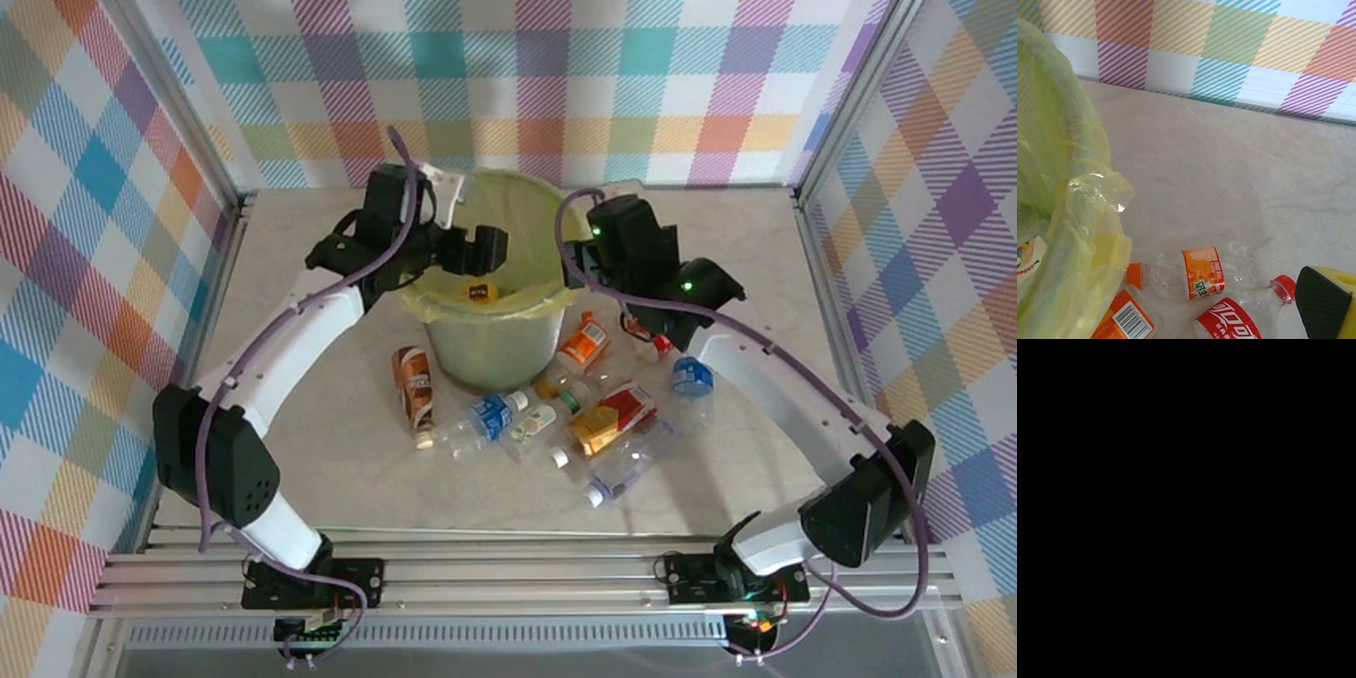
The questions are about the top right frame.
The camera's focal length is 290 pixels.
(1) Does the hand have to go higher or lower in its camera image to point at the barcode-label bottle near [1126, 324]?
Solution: Down, as the camera sees it.
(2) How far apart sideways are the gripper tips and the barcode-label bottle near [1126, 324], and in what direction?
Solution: For the barcode-label bottle near [1126, 324]: 0.026 meters to the left.
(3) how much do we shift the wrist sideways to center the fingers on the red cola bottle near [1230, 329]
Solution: 0.080 meters to the right.
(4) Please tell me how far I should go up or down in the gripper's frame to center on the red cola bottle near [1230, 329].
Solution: A correction of 0.199 meters down.
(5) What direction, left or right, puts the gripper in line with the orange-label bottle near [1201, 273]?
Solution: Pretty sure it's right.
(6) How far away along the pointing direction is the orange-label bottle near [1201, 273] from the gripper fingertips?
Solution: About 0.174 meters, forward only.
